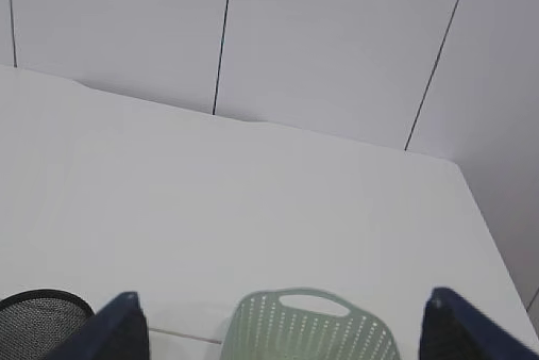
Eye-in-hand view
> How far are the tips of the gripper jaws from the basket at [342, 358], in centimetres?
42.1 centimetres
